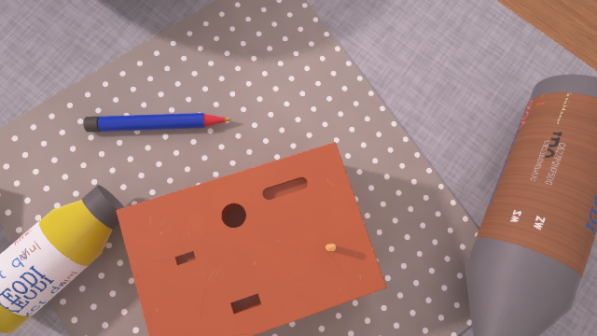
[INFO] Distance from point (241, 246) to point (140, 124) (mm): 131
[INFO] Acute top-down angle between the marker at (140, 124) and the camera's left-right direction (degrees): 3
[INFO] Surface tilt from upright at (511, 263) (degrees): 51
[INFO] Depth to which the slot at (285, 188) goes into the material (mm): 5
